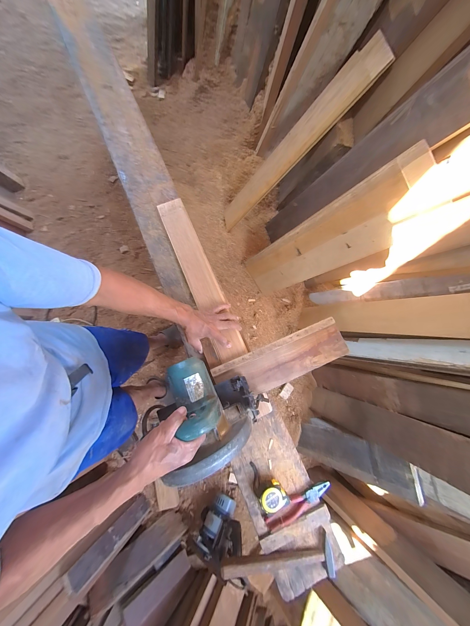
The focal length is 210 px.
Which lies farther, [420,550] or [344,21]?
[420,550]

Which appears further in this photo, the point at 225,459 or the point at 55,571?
the point at 55,571

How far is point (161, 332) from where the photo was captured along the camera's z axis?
1226 millimetres

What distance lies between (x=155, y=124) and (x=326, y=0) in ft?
3.837

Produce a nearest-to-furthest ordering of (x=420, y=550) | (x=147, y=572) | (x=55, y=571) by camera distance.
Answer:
(x=420, y=550) < (x=55, y=571) < (x=147, y=572)

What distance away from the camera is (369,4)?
1.660ft

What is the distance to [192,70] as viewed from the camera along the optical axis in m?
1.300

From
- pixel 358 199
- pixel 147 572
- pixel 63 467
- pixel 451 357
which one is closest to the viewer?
pixel 63 467

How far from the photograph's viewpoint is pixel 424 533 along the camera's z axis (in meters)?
0.637

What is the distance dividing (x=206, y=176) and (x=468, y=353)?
1232 millimetres

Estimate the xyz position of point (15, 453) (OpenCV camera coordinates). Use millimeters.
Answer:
(-261, 166, 245)

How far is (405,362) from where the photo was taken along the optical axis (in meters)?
0.585

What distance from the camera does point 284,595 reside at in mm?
500

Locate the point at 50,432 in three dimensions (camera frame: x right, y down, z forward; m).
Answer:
(-0.277, 0.180, 0.309)

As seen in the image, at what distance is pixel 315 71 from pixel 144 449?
107.5cm

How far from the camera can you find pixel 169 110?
1.382 m

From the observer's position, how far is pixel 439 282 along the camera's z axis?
56.3 cm

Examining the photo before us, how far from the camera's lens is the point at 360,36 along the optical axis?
55.1 cm

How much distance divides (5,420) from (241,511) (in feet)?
3.863

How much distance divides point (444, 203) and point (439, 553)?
0.975 metres

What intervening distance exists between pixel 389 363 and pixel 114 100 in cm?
136.4

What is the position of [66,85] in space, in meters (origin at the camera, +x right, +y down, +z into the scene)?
(-1.275, -1.717, 1.561)

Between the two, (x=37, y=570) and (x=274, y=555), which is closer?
(x=37, y=570)
